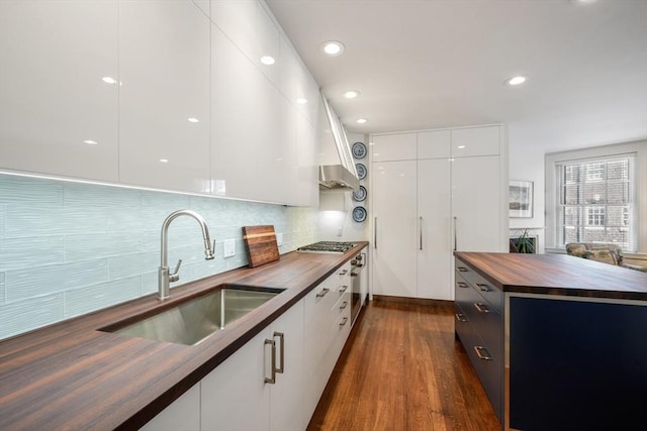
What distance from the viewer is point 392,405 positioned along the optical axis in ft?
5.90

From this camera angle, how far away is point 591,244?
4383 mm

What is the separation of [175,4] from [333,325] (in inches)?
76.1

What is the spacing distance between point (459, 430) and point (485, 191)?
298 centimetres

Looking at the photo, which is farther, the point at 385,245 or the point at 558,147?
the point at 558,147

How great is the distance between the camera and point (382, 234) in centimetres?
408

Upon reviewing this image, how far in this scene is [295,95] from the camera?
207cm

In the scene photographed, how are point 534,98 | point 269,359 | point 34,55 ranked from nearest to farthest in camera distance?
point 34,55, point 269,359, point 534,98

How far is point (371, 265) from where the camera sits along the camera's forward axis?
4.13 metres

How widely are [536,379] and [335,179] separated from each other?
1955mm

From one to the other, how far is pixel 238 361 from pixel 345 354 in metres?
1.88

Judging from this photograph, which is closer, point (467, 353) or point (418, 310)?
point (467, 353)

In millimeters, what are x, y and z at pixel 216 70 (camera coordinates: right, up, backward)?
(-460, 628, -1177)

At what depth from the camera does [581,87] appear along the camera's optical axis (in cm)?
266

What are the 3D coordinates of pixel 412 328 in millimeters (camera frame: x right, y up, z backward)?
(1002, -1267, -3055)

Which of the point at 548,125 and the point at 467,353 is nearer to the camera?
the point at 467,353

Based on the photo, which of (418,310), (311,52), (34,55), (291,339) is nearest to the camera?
(34,55)

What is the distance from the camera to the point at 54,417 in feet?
1.53

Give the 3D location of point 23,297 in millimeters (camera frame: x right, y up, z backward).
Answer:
(-851, -232, -774)

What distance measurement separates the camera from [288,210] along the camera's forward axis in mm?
2633

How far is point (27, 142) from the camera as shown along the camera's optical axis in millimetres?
571

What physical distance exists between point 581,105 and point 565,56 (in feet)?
4.78

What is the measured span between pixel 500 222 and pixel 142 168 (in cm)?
406
